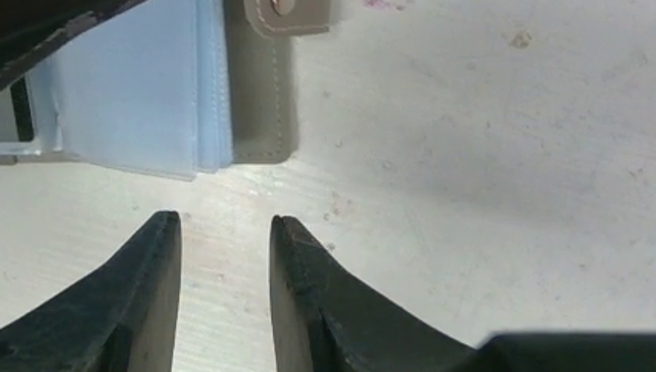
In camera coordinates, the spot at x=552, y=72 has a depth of 20 centimeters.
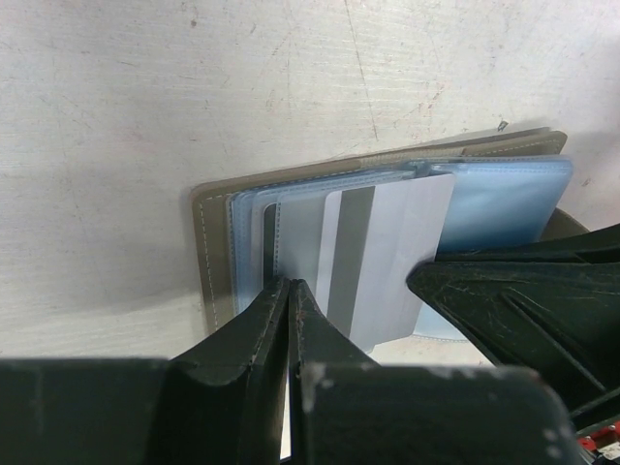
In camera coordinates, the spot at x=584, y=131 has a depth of 20 centimeters.
